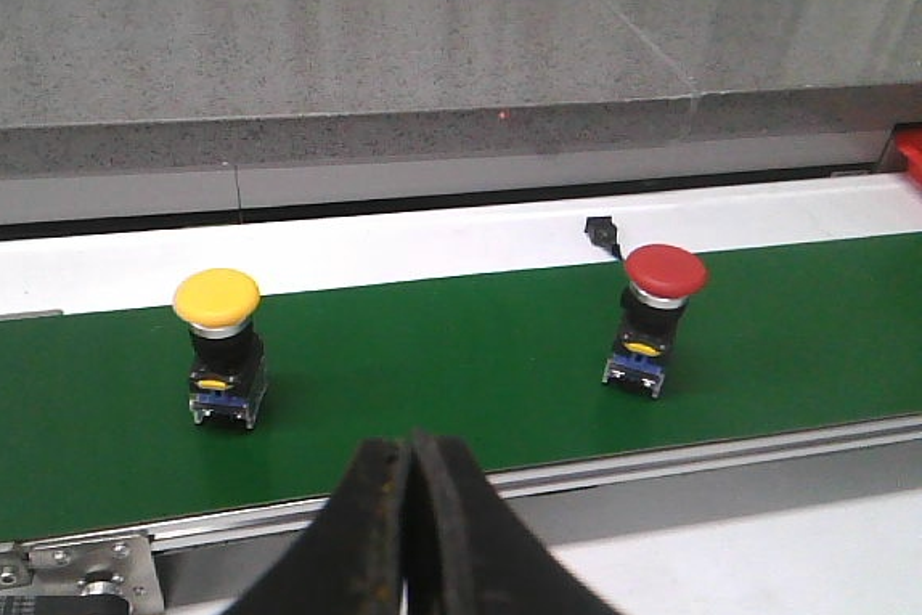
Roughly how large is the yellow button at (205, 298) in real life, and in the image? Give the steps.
Real size ≈ 3.7 cm
Endpoints: (174, 298), (259, 298)
Apparent size = 259 - 174 = 85 px
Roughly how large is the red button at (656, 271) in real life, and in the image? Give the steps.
Real size ≈ 3.7 cm
Endpoints: (627, 271), (707, 271)
Apparent size = 707 - 627 = 80 px
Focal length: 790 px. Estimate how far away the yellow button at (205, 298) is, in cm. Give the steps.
Depth = focal length · real size / apparent size = 790 · 3.7 / 85 = 34.4 cm
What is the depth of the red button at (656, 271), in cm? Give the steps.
Depth = focal length · real size / apparent size = 790 · 3.7 / 80 = 36.5 cm
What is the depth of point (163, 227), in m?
0.640
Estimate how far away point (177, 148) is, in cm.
58.8
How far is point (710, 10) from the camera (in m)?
0.775
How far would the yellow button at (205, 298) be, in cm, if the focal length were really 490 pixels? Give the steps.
Depth = focal length · real size / apparent size = 490 · 3.7 / 85 = 21.3 cm
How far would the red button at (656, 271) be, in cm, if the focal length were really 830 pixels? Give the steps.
Depth = focal length · real size / apparent size = 830 · 3.7 / 80 = 38.4 cm
